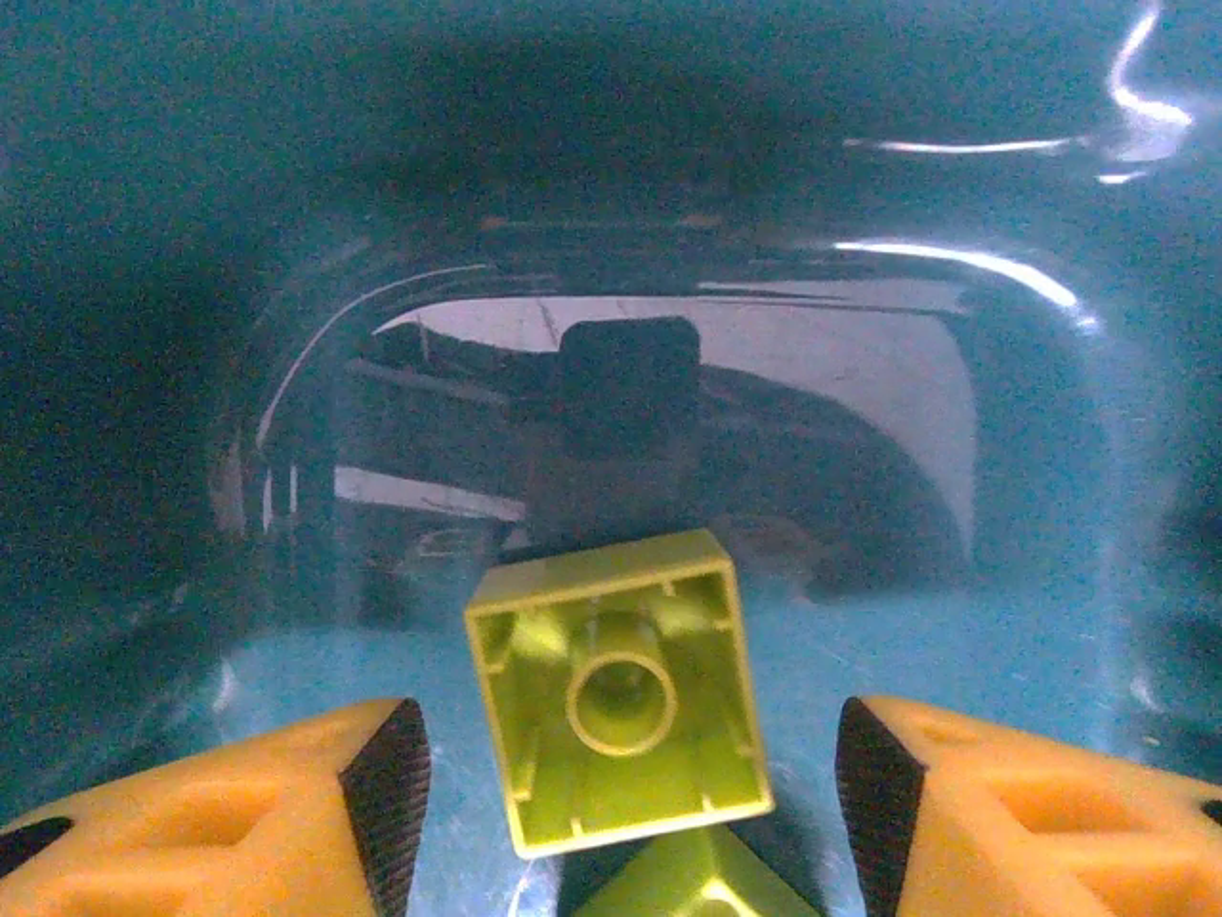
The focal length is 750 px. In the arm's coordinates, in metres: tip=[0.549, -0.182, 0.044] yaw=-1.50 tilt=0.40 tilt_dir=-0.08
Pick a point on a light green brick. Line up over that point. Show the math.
Light green brick: pixel (621, 690)
Spot straight below the gripper: (631, 732)
Error right in the picture ≈ -0.002 m
Error up in the picture ≈ 0.004 m
Picture right, in the arm's axes = (cos(yaw), sin(yaw)) = (cos(-1.50), sin(-1.50)) = (0.071, -0.997)
Picture up, in the arm's axes = (-sin(yaw), cos(yaw)) = (0.997, 0.071)
Move = error right × picture right + error up × picture up = -0.002 × (0.071, -0.997) + 0.004 × (0.997, 0.071) = (0.004, 0.002) m
New position = tip + move = (0.549, -0.182) + (0.004, 0.002) = (0.553, -0.180) m
Distance to move = √(0.004² + 0.002²) = 0.004 m
Already lined up (within 0.02 m)? 0.004 < 0.02, so yes
